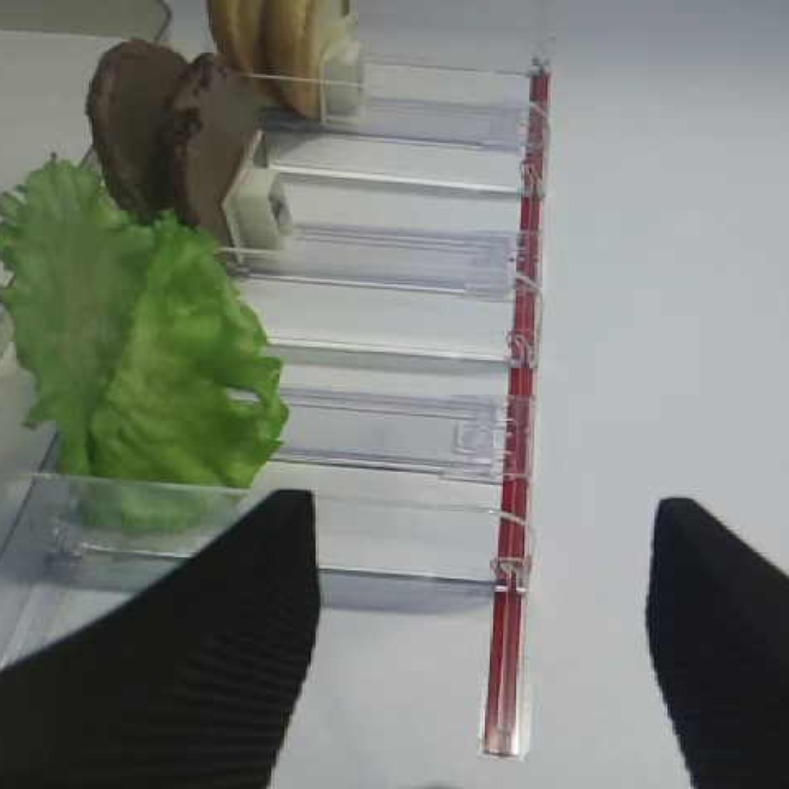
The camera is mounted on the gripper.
The gap from the gripper tips to the red strip @ (502,740) is around 17.7 centimetres.
